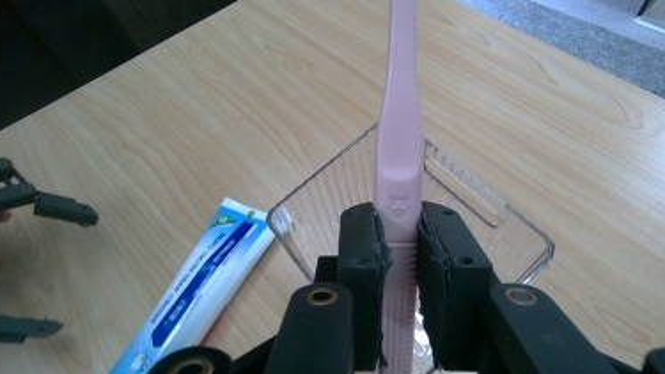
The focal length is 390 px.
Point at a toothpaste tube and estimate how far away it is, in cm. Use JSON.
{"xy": [236, 238], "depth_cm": 29.2}
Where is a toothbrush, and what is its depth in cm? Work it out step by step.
Position in the image: (398, 190)
Opposite edges: (379, 211), (419, 213)
Span in the image = sqrt((419 - 379)^2 + (213 - 211)^2) = 40 px
True span ≈ 1.0 cm
Distance = focal length * true span / span in the image = 390 * 1.0 / 40 = 9.8 cm
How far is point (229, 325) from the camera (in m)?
0.28
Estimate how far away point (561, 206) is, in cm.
30.3
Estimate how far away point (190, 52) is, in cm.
44.0
